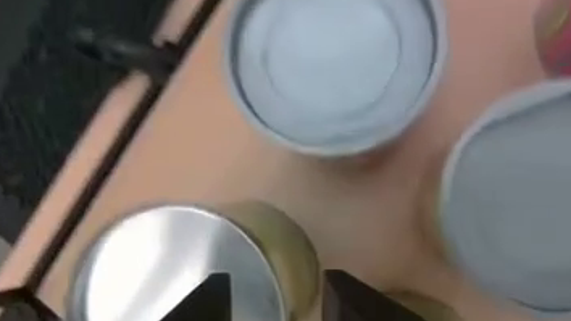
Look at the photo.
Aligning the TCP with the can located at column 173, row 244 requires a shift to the left.
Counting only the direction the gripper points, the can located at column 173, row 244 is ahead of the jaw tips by 3.0 centimetres.
